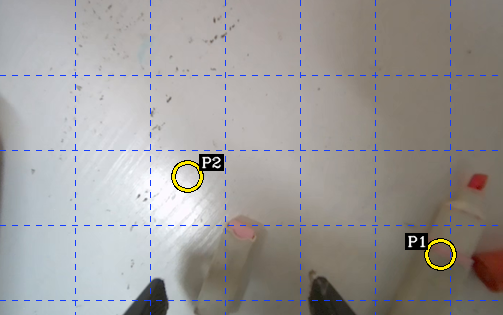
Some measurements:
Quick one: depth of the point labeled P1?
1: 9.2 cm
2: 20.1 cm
1: 9.2 cm
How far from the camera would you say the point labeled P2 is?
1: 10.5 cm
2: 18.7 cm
1: 10.5 cm
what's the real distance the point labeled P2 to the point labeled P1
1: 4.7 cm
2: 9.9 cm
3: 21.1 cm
2: 9.9 cm
